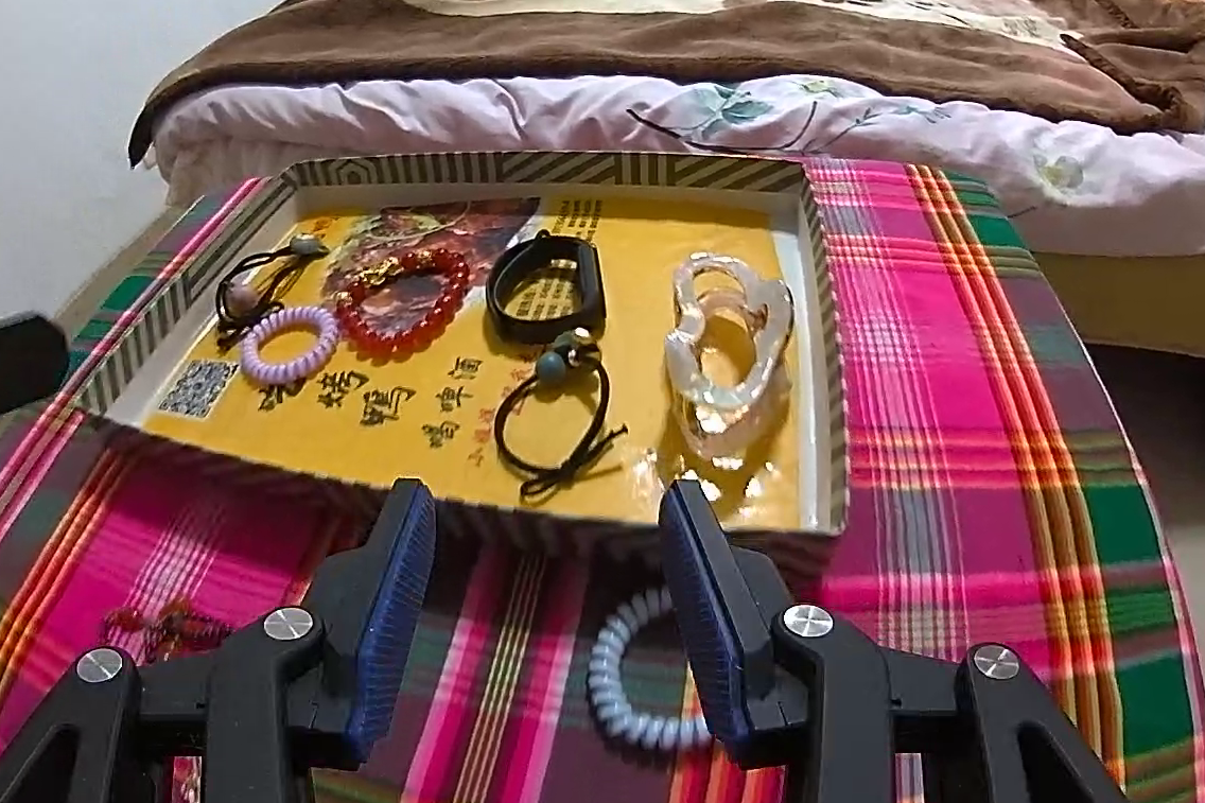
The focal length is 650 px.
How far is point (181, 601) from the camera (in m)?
0.209
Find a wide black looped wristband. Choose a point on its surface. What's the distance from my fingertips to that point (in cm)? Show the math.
Where the fingertips would meet: at (547, 514), depth ~ 12.9 cm
Wide black looped wristband: at (543, 251), depth ~ 32.4 cm
Forward = object depth - fingertip depth = 32.4 - 12.9 = 19.5 cm
Right of the fingertips ~ 0.0 cm
Down from the fingertips ~ -7.8 cm
Straight-line distance = sqrt(forward**2 + right**2 + down**2) = sqrt(19.5**2 + 0.0**2 + (-7.8)**2) = 21.0 cm
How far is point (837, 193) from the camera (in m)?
0.365
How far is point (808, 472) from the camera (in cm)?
22.3
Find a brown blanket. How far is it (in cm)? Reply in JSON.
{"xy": [991, 17], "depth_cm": 86.8}
